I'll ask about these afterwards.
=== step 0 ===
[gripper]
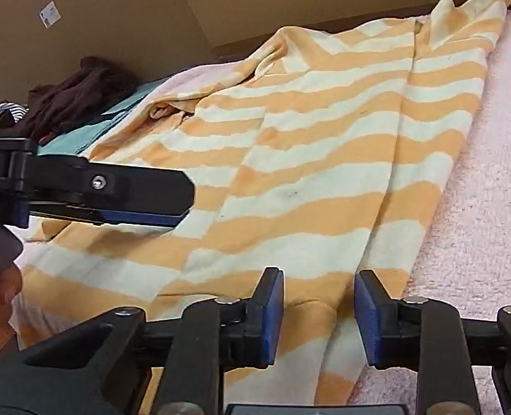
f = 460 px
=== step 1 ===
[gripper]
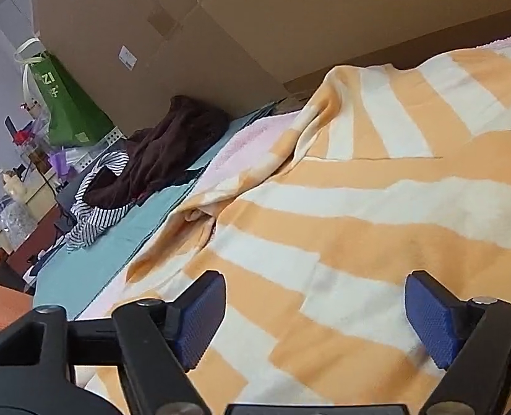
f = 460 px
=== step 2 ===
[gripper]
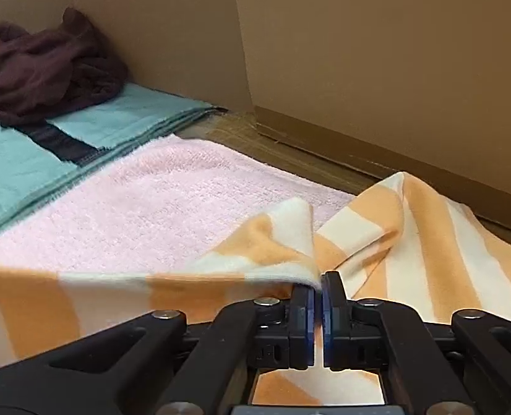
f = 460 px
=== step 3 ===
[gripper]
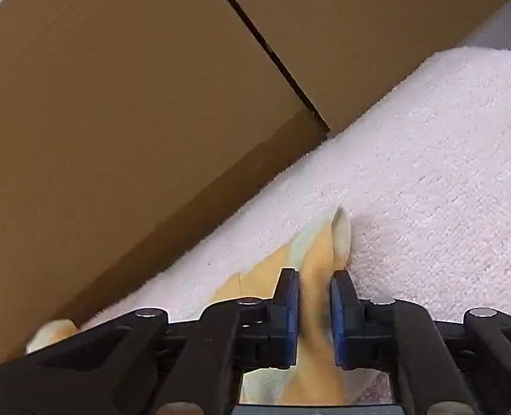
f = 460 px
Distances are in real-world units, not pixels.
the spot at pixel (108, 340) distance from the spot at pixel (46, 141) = 7.1 inches
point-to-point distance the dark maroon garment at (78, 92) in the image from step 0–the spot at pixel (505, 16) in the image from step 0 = 25.9 inches
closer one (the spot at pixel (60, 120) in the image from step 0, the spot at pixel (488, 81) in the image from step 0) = the spot at pixel (488, 81) in the image from step 0
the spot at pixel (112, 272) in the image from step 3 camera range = 11.0 inches
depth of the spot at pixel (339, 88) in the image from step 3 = 10.1 inches
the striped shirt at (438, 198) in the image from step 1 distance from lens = 7.7 inches
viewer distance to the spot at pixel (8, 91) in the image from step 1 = 88.4 inches
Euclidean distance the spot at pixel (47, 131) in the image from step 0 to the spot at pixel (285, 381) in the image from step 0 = 29.5 inches
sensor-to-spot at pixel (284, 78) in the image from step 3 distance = 10.0 inches
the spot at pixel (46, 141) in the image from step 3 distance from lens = 9.2 inches
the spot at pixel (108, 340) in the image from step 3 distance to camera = 3.4 inches
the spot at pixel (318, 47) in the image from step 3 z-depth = 9.6 inches
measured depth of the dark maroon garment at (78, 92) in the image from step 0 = 28.9 inches
